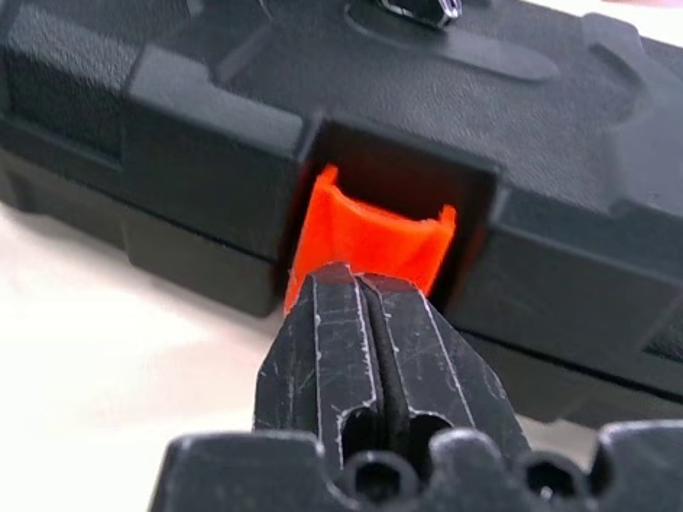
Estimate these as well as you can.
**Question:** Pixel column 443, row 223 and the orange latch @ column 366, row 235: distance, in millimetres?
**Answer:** 16 millimetres

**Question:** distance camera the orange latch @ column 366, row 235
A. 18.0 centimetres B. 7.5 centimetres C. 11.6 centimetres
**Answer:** C. 11.6 centimetres

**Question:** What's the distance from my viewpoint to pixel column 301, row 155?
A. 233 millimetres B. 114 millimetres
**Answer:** B. 114 millimetres

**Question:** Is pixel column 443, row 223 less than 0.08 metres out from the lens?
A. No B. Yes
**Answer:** A. No

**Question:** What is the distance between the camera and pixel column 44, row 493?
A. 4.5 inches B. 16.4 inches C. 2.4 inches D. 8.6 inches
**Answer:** A. 4.5 inches

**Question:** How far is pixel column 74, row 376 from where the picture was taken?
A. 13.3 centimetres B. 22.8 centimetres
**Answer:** A. 13.3 centimetres

